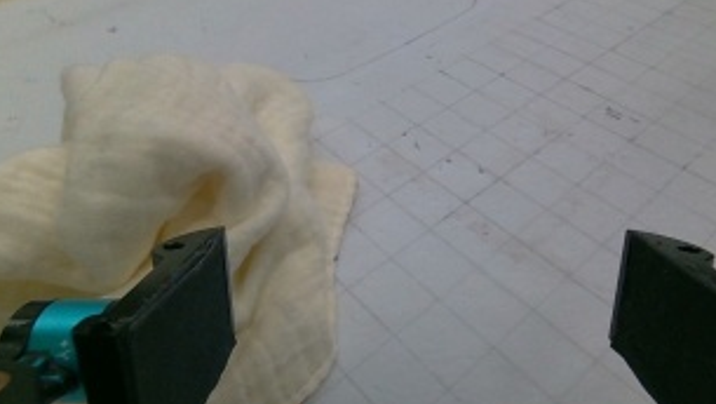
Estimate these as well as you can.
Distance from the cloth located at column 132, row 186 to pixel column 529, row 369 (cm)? 12.2
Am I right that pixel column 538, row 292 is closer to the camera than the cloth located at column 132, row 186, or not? no
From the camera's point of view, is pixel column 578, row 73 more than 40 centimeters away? no
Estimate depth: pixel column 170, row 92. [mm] 140
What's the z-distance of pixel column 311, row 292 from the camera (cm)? 15.6
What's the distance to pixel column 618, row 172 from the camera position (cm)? 21.0
